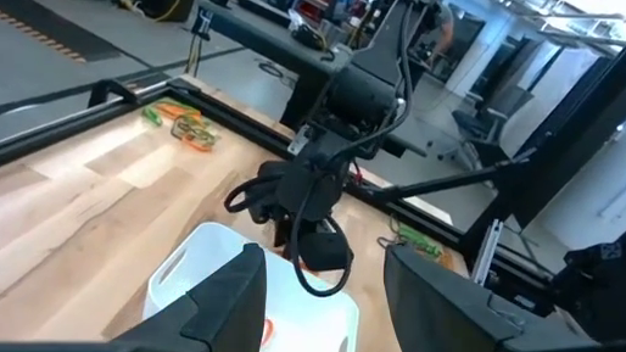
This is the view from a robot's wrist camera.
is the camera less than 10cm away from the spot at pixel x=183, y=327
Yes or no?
Yes
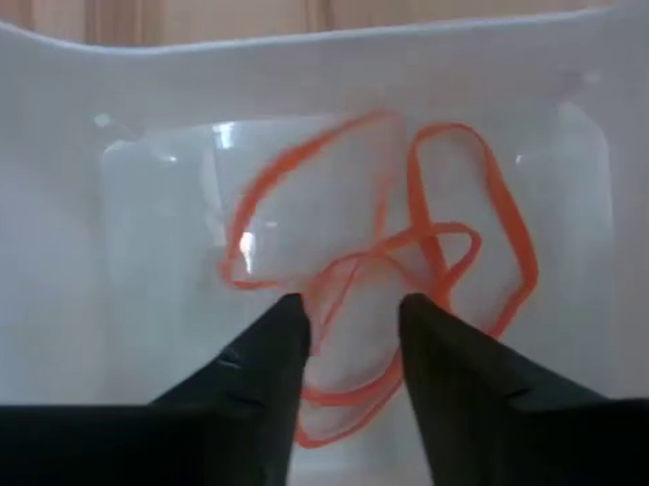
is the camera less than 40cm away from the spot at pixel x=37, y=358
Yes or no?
Yes
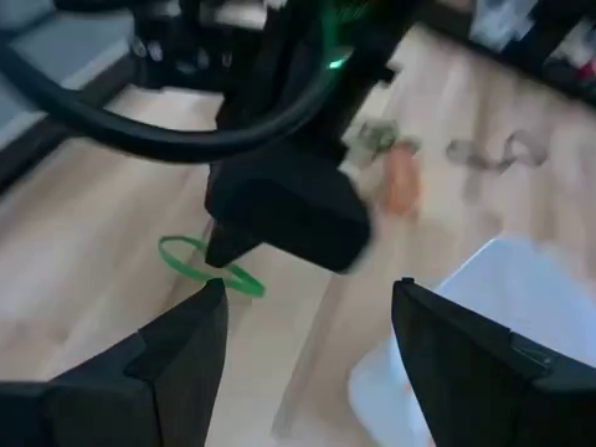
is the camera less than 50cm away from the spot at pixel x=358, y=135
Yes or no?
Yes
